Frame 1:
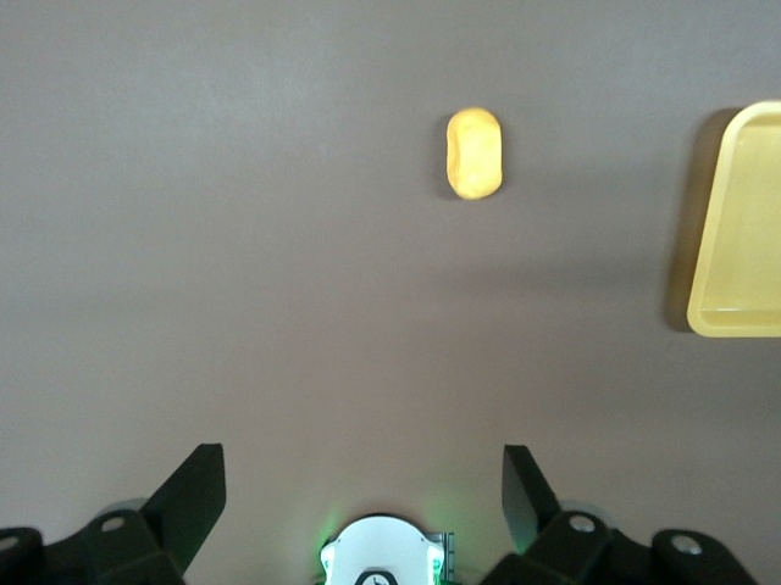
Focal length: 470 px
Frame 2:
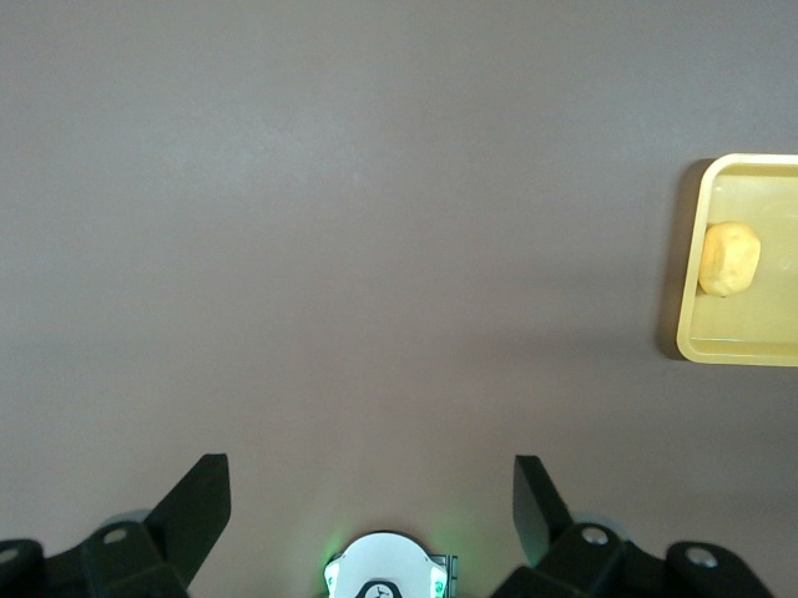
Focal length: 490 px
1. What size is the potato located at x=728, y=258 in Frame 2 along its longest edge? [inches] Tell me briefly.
Around 3.5 inches, longest side.
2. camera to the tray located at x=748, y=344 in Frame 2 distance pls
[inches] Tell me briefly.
The tray located at x=748, y=344 in Frame 2 sits about 24.3 inches away.
